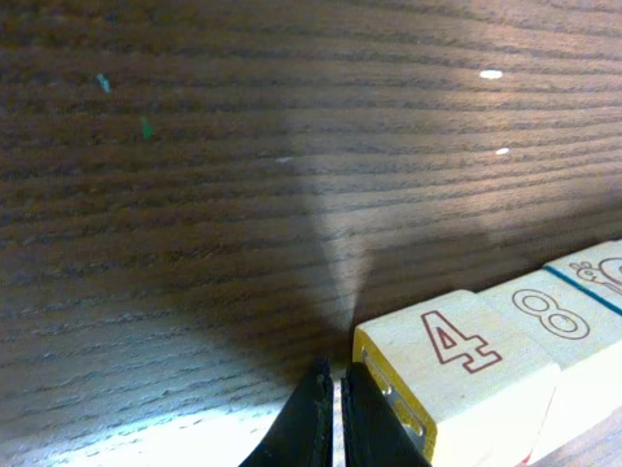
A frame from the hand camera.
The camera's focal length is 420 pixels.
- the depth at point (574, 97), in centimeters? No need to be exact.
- ~9 cm
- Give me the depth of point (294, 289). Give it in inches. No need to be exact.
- ~3 in
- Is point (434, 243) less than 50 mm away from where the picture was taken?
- no
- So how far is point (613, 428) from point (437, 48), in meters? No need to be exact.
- ~0.26 m
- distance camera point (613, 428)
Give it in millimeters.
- ~226 mm
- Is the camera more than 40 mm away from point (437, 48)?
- yes
